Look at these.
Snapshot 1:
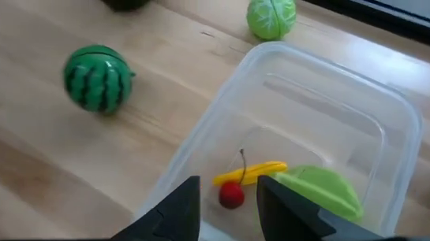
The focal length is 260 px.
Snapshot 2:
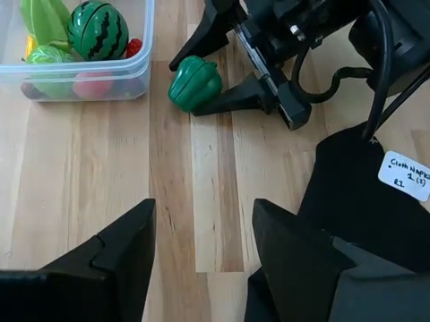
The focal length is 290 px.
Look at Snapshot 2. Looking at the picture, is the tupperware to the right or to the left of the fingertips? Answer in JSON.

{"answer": "left"}

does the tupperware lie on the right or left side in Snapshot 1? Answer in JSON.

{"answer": "right"}

